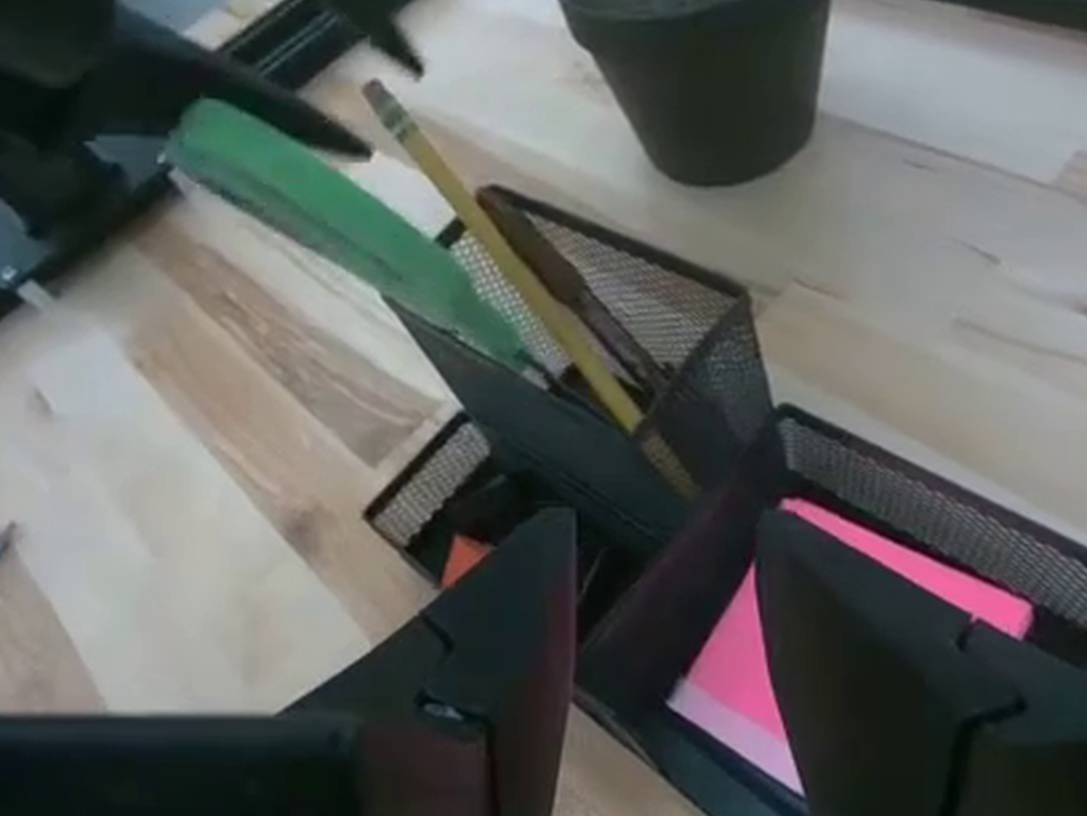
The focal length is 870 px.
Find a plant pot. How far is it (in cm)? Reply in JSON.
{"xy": [704, 54], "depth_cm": 33.1}
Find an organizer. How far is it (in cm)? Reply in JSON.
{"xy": [680, 308], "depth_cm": 24.3}
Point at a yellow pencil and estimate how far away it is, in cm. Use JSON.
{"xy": [563, 324], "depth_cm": 25.1}
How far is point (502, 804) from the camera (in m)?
0.063
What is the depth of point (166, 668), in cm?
32.9
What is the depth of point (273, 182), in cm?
19.6
